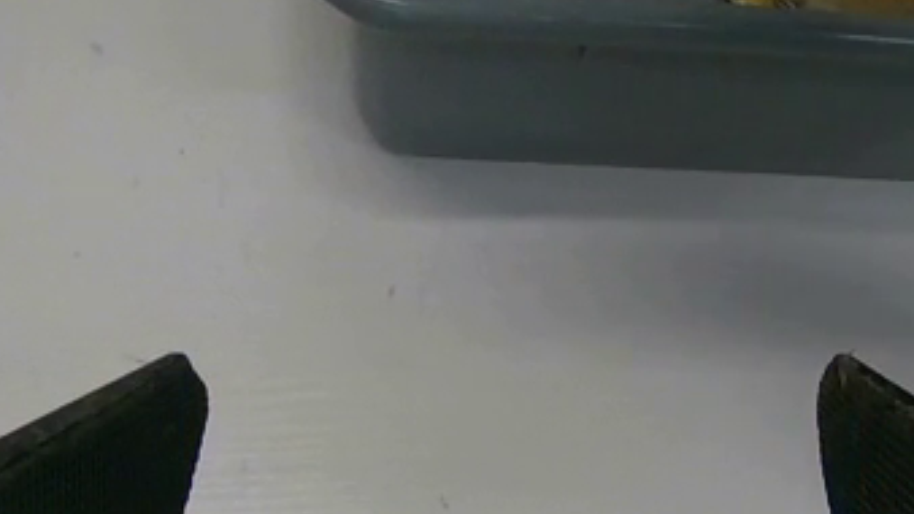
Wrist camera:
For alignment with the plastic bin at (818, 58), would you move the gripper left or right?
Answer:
Right.
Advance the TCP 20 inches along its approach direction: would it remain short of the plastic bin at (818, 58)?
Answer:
No.
